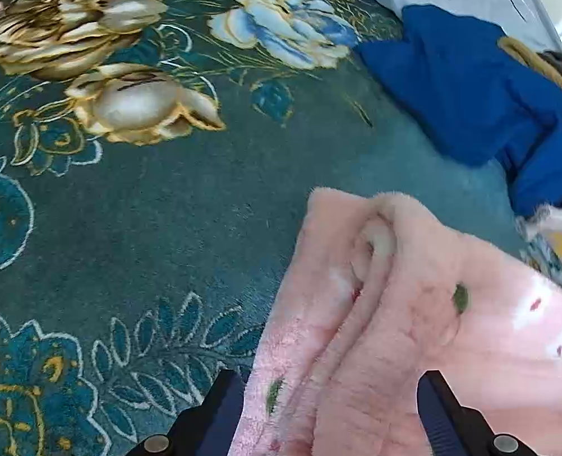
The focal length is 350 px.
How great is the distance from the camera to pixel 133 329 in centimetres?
16.0

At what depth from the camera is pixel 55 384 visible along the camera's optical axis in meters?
0.132

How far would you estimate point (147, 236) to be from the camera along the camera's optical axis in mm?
188

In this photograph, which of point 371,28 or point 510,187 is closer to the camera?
point 510,187

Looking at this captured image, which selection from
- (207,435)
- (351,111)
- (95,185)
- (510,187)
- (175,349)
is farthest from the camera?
(510,187)

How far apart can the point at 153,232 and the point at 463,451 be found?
182mm

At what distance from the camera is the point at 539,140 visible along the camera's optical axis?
30.2 cm

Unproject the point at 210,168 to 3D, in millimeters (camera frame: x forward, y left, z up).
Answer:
(224, 47, 40)

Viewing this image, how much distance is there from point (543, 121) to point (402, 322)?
0.350m

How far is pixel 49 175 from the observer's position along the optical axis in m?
0.184

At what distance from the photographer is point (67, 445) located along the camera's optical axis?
119 mm

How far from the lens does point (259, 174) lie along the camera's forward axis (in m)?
0.235

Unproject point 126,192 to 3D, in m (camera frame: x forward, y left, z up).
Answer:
(0.196, 0.095, 0.024)

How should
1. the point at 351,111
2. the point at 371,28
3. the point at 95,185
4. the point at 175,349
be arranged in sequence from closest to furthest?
1. the point at 175,349
2. the point at 95,185
3. the point at 351,111
4. the point at 371,28

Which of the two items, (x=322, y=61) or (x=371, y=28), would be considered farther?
(x=371, y=28)

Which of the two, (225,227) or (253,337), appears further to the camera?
(225,227)

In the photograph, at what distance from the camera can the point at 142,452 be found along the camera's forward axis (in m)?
0.065

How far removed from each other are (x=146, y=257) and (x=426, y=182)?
9.54 inches

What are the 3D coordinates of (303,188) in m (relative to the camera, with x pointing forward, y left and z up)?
(0.241, -0.015, 0.028)

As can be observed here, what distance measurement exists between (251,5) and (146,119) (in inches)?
8.87

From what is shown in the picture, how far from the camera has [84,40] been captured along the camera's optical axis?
0.797 feet

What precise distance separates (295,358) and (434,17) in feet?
1.551

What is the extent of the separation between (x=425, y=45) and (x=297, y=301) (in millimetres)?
365
